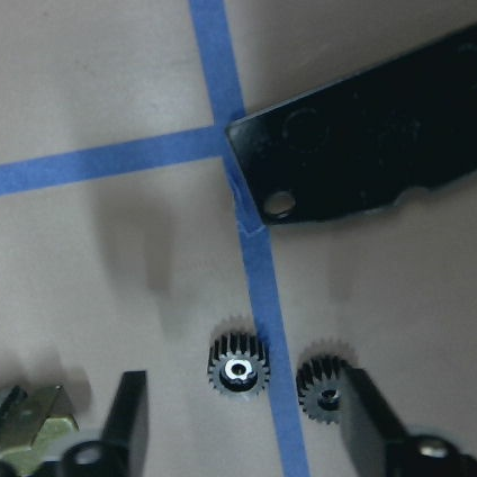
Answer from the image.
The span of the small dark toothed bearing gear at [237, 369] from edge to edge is 2.1cm.
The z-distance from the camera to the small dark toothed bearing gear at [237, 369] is 18.5cm.
